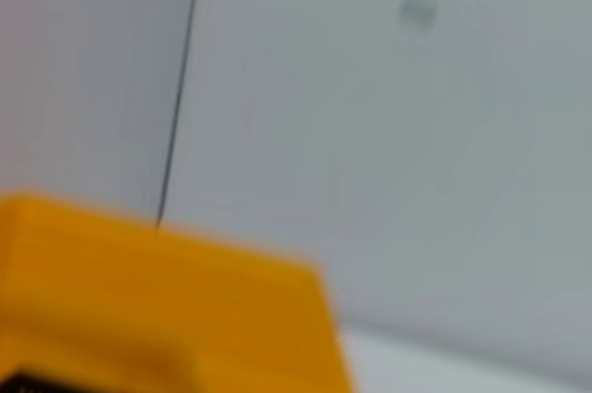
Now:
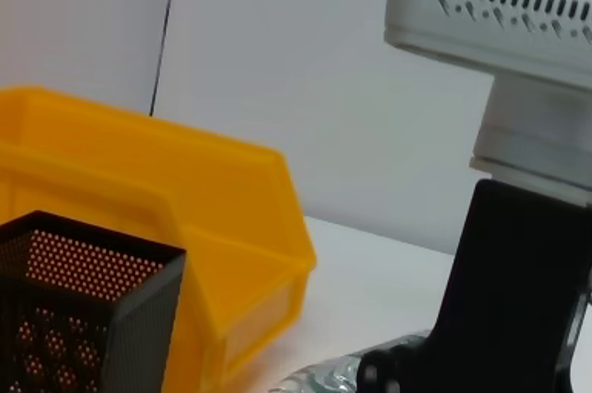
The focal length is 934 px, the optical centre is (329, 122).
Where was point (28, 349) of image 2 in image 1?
out of view
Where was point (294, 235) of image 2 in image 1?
[332, 370]
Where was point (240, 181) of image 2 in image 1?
[267, 306]
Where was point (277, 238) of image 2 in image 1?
[312, 374]
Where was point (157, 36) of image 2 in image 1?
[166, 128]
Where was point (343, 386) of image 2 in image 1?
out of view
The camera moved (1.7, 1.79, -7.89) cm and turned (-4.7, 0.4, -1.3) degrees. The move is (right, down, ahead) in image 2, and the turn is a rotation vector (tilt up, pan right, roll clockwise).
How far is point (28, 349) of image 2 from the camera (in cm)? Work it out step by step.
In image 1: out of view, so can't triangulate
Estimated depth: about 33.8 cm
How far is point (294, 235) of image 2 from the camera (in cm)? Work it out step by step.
In image 1: (332, 370)
Lens distortion: small
Without the rotation = (332, 370) rotated by (4.7, -0.4, 1.3) degrees = (321, 289)
Parallax in y = 289 - 235 = 54 px
Pixels from centre = 289 - 122 = 167 px
Depth = (focal length * move down - pixels from centre * move ahead) / parallax = (934 * 1.79 - 167 * (-7.89)) / 54 = (1671.86 - (-1317.63)) / 54 = 2989.49 / 54 = 55.4 cm
